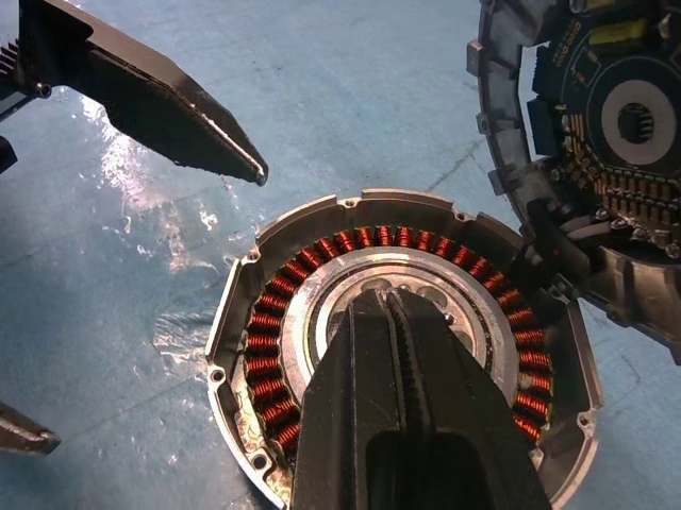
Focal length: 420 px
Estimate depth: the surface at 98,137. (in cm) about 18.7 cm
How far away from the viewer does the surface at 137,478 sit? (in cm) about 11.0 cm
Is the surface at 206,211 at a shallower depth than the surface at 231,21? yep
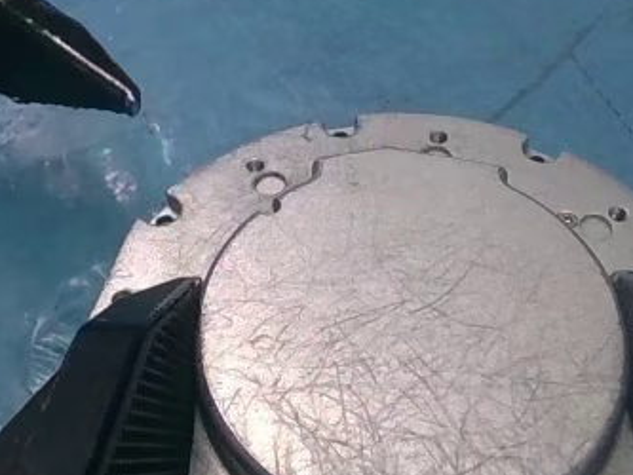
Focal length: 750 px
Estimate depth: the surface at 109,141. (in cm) about 17.9 cm
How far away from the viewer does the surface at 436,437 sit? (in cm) about 8.6 cm
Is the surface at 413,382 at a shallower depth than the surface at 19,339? yep
